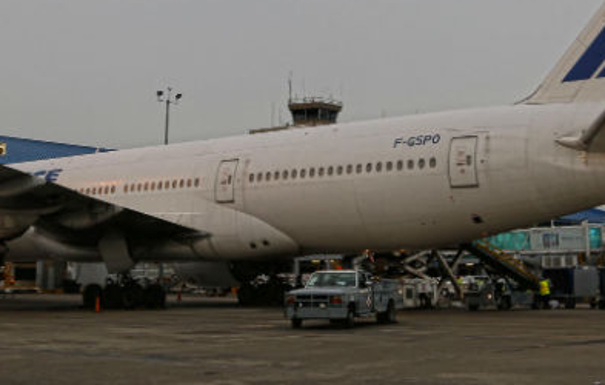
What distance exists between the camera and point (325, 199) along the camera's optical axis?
2306 centimetres

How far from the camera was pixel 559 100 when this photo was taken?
20558 millimetres

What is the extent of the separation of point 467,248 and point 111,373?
17868 mm

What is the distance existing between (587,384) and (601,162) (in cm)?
1024

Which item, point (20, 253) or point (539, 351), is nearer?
point (539, 351)

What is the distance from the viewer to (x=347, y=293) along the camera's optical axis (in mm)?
17635

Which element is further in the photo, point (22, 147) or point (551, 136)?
point (22, 147)

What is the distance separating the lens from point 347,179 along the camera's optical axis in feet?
74.3

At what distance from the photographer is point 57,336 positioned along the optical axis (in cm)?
1596

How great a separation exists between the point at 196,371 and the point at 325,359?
2.00 metres

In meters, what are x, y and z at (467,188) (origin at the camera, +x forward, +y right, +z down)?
(20.63, 3.58, -0.09)

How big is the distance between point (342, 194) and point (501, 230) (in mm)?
3860

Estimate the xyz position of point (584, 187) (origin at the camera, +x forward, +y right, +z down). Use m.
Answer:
(19.27, 5.69, -0.12)

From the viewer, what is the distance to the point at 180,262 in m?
27.8

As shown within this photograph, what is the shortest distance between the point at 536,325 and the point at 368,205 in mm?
5222

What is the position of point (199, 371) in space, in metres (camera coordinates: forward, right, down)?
(10.84, -1.18, 2.05)

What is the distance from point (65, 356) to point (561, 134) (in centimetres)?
1141

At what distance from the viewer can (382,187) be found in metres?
22.0

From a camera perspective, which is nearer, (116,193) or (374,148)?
(374,148)

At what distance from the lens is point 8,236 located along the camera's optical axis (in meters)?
24.8

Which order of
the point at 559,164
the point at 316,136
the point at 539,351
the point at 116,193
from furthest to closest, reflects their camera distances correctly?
the point at 116,193 → the point at 316,136 → the point at 559,164 → the point at 539,351

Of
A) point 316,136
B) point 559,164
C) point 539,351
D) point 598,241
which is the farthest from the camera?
point 598,241

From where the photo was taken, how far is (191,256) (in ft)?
85.7
